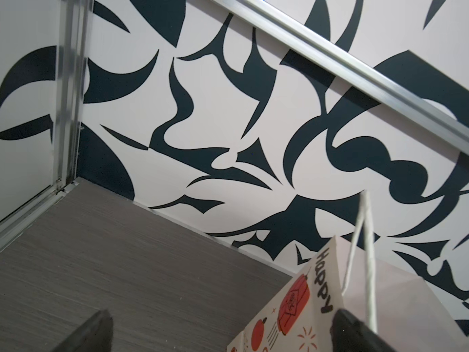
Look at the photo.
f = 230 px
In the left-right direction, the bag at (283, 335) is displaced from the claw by 6.7cm to the right.
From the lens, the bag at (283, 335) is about 23.0cm away.
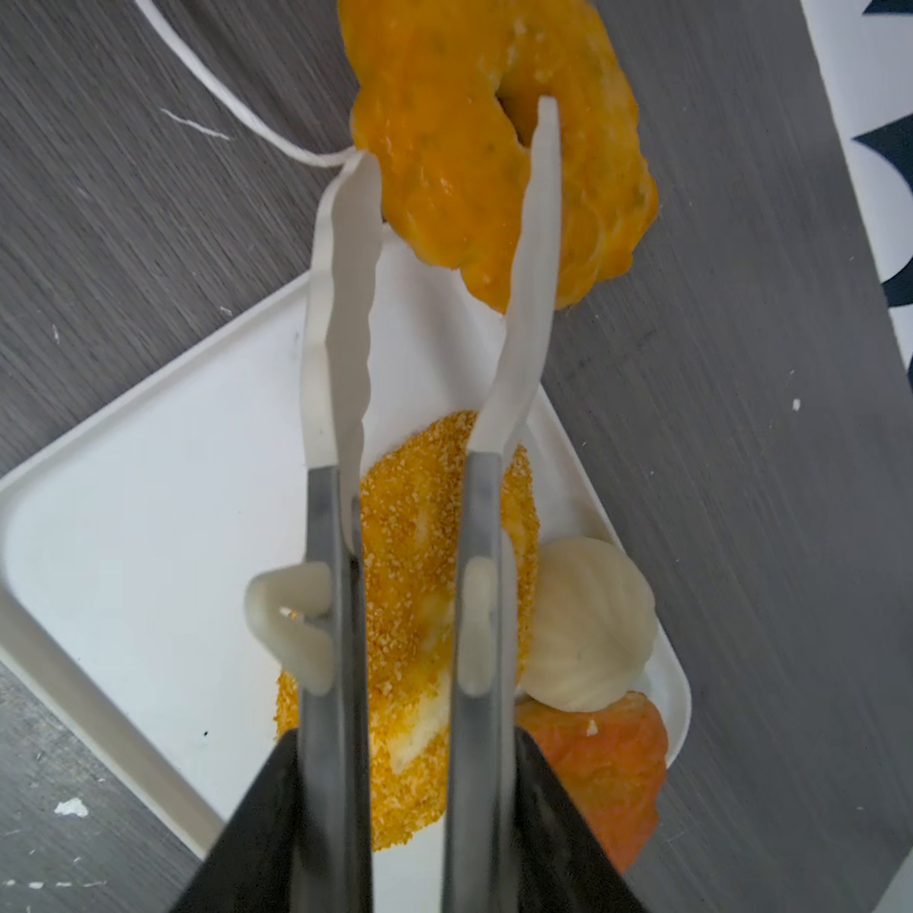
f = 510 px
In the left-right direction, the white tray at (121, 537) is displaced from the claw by 10.3cm to the left.
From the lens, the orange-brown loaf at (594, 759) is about 24.7cm away.
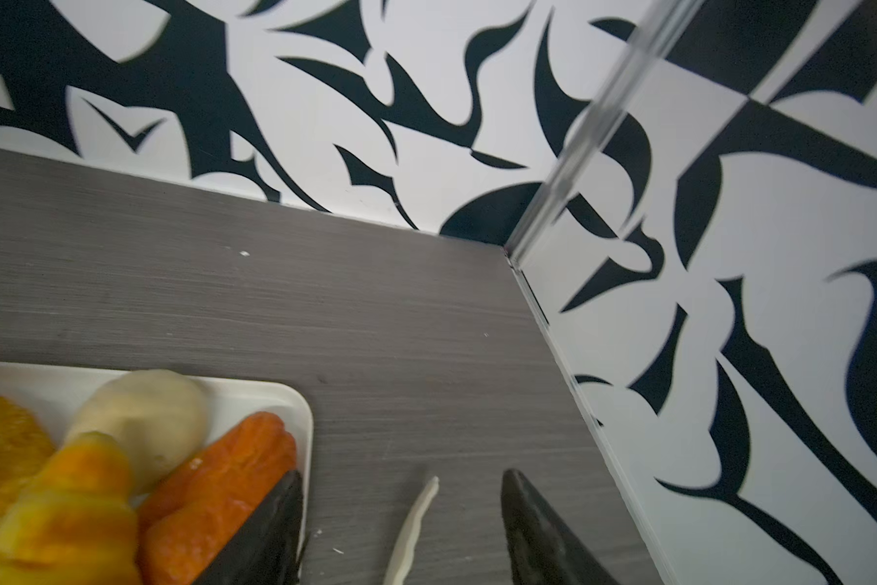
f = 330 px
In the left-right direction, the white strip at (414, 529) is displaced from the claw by 0.9cm to the right.
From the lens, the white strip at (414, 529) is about 23.0cm away.
